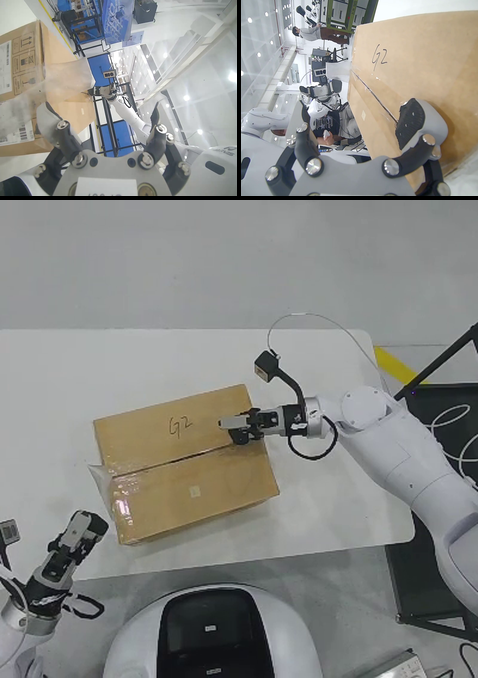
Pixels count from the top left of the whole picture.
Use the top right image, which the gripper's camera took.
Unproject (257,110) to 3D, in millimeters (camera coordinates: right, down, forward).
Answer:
(-500, 63, 474)

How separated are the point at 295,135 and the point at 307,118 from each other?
2.0 centimetres

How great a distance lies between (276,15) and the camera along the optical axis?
490.5cm

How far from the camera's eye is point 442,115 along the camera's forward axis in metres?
0.08

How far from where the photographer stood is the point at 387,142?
0.15 m

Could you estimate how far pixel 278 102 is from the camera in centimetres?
492.9

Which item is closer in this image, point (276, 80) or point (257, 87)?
point (257, 87)

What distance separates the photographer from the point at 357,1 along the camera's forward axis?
4.210ft

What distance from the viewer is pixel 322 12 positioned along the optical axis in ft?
5.28

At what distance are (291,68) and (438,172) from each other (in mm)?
7150

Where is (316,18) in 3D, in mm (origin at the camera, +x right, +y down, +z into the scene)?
(-1240, -2255, 2757)

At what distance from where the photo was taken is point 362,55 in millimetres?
230

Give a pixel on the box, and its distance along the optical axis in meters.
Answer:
(427, 56), 0.093 meters

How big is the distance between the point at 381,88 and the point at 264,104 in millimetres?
5854

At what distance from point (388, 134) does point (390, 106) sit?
4.2cm

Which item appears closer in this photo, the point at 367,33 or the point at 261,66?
the point at 367,33

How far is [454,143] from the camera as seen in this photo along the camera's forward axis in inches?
2.79

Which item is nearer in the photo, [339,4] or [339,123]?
[339,123]
